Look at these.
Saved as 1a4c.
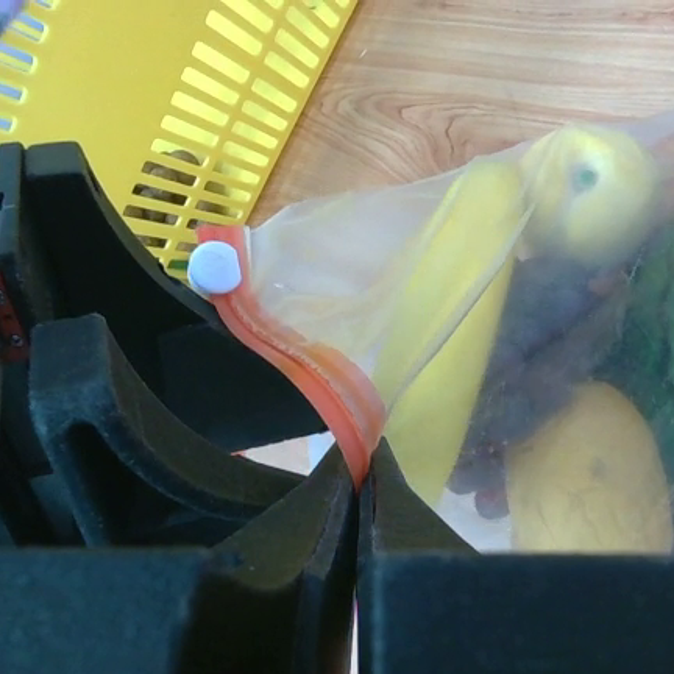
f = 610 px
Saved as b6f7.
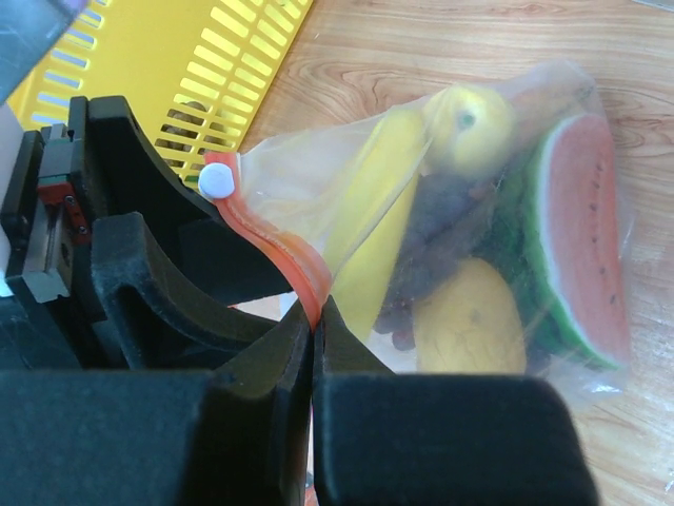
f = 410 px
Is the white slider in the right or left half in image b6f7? left
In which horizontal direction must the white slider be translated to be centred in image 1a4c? right
